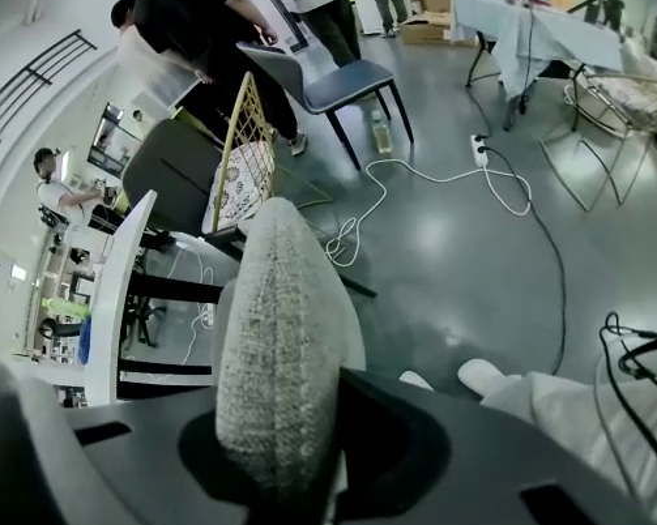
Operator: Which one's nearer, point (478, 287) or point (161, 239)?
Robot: point (478, 287)
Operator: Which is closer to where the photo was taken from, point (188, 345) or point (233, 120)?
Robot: point (233, 120)
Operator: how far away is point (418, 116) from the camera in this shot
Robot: 1030 mm
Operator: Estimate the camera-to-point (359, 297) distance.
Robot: 847 mm
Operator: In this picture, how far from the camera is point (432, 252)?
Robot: 783 mm
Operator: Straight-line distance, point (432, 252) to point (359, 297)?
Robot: 365 mm
